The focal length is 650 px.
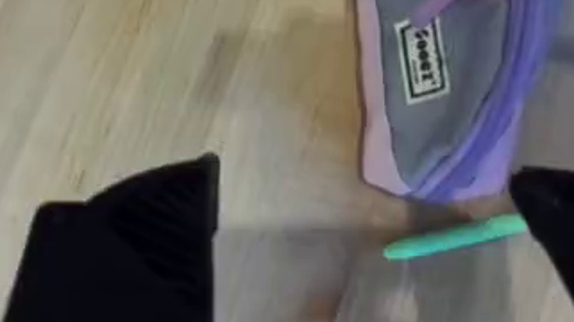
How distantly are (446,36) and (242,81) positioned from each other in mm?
109

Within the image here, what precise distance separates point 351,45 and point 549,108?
107 millimetres

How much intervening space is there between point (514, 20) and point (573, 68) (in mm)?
109

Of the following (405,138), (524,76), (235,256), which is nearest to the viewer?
(524,76)

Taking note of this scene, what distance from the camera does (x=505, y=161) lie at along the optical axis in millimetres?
330

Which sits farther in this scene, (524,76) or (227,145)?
(227,145)

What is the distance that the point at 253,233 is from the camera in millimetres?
333

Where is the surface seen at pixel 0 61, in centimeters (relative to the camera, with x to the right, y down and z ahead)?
(-15.8, -5.5, 34.5)

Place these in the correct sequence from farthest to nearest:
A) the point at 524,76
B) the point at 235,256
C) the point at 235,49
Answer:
1. the point at 235,49
2. the point at 235,256
3. the point at 524,76

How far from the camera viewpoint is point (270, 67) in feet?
1.154

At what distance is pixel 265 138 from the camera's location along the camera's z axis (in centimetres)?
34.3

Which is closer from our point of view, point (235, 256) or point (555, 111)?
point (235, 256)

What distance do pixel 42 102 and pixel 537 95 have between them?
26.3 cm

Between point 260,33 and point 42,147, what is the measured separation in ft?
0.437

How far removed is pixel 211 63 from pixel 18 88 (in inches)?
4.20

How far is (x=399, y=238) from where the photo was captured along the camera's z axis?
335mm

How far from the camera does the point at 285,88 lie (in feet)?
1.146

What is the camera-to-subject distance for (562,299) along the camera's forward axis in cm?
33.4

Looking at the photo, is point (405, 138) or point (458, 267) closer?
point (405, 138)

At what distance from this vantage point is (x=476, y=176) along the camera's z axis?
32.2 cm

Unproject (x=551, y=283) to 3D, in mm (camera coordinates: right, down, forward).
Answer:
(128, 60, 336)

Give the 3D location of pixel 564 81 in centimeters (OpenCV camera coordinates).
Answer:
(14.4, -4.2, 35.8)

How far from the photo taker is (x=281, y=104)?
347 mm
